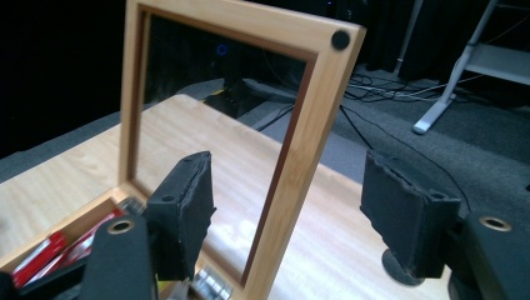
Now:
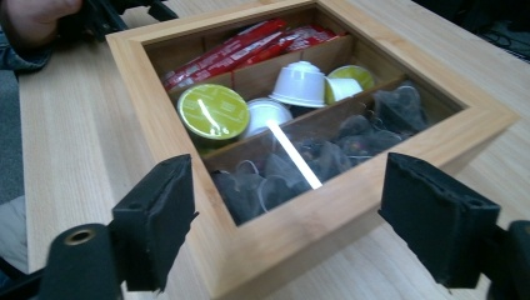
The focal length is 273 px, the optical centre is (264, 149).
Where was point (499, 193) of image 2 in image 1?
out of view
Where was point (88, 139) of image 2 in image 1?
out of view
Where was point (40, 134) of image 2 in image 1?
out of view
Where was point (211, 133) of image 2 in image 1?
out of view
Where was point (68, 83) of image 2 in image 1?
out of view
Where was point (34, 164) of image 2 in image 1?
out of view
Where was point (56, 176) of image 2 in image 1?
out of view
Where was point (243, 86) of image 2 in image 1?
out of view
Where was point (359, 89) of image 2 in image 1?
out of view
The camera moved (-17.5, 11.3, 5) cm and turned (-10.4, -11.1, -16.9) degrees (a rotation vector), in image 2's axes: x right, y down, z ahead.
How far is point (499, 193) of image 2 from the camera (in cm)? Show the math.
In image 1: out of view, so can't triangulate
Estimated depth ~ 24.9 cm
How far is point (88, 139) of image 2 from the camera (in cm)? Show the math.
In image 1: out of view, so can't triangulate
Estimated depth ~ 27.1 cm
